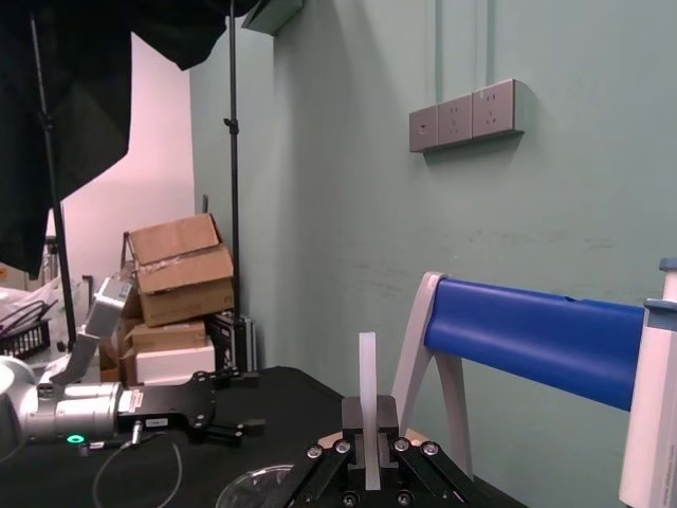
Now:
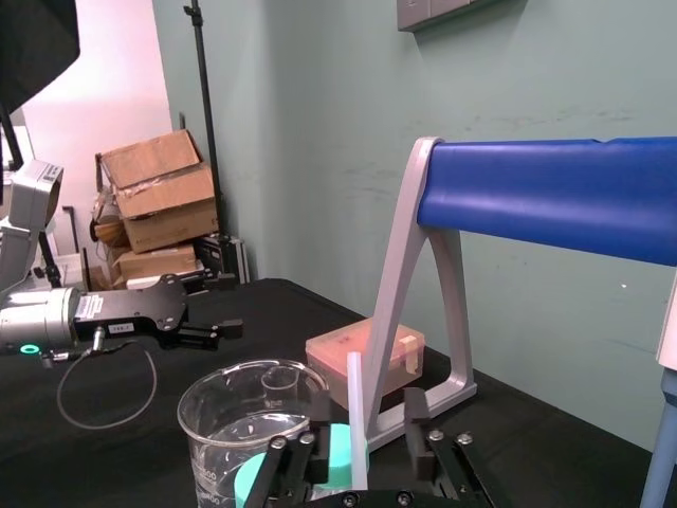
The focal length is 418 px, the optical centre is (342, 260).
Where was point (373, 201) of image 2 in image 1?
[383, 296]
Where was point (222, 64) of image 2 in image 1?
[249, 158]
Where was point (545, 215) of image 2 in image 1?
[530, 354]
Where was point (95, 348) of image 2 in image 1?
[134, 442]
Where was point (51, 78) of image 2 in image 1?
[100, 171]
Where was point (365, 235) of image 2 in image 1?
[373, 327]
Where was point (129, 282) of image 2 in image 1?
[139, 355]
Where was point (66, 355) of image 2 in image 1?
[101, 444]
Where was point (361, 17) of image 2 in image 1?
[377, 135]
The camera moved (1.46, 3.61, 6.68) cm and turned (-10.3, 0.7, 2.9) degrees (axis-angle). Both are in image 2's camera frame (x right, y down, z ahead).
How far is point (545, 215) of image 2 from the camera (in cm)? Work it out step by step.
Match in image 1: (530, 354)
Lens distortion: small
With the camera's turn undone = (530, 354) rotated by (10.3, -0.7, -2.9) degrees = (522, 268)
Parallax in y = 268 - 215 = 53 px
Pixels from centre = 268 - 260 = 8 px
Depth = (focal length * move down - pixels from centre * move ahead) / parallax = (418 * 3.61 - 8 * 6.68) / 53 = (1508.98 - 53.44) / 53 = 1455.54 / 53 = 27.5 cm
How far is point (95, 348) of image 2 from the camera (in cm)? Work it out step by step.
Match in image 1: (134, 442)
Lens distortion: small
With the camera's turn undone = (134, 442) rotated by (10.3, -0.7, -2.9) degrees = (148, 369)
Parallax in x = 148 - 95 = 53 px
Pixels from centre = 148 - 342 = -194 px
Depth = (focal length * move right - pixels from centre * move ahead) / parallax = (418 * 1.46 - (-194) * 6.68) / 53 = (610.28 - (-1295.92)) / 53 = 1906.2 / 53 = 36.0 cm
